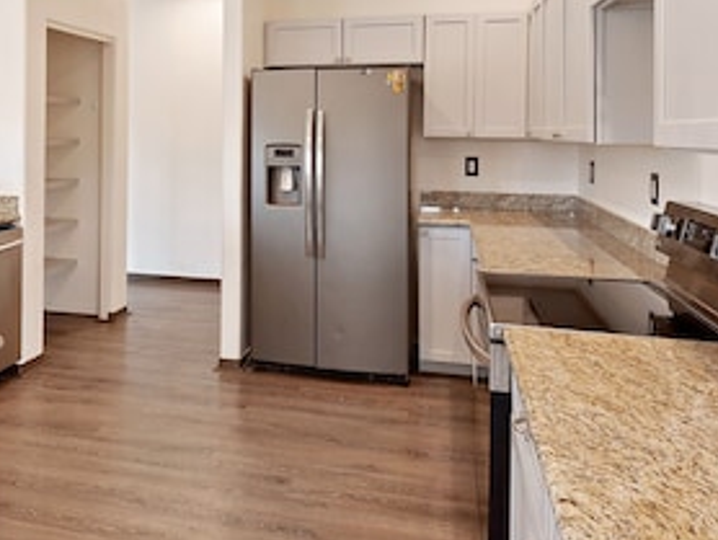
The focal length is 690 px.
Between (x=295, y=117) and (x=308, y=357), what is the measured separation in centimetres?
135

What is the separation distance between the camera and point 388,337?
3.90 metres

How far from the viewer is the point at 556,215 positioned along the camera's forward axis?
169 inches

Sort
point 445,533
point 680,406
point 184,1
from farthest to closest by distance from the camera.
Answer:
1. point 184,1
2. point 445,533
3. point 680,406

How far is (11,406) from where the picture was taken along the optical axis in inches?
130

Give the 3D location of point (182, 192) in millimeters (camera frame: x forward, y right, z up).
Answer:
(5997, -1623, 720)

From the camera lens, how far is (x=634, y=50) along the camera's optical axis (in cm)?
246

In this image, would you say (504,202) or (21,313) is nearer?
(21,313)

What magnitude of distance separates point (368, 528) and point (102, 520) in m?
0.92

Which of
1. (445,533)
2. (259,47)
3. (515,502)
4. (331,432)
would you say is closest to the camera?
(515,502)

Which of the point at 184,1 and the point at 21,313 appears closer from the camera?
the point at 21,313

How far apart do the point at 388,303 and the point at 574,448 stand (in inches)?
107

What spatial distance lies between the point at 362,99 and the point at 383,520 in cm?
209

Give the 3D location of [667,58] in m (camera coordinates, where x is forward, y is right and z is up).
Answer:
(1.66, 0.71, 0.51)

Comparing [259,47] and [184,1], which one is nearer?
[259,47]

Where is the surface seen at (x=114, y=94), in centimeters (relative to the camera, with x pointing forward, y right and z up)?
(447, -172, 123)

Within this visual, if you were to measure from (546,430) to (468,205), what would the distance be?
131 inches

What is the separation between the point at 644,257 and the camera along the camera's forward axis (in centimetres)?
285

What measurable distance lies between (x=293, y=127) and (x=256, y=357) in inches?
52.5

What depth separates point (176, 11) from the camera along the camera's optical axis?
5.67 metres

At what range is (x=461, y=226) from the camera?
153 inches

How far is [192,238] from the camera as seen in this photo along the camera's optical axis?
6.03 m

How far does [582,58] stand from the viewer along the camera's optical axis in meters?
2.63
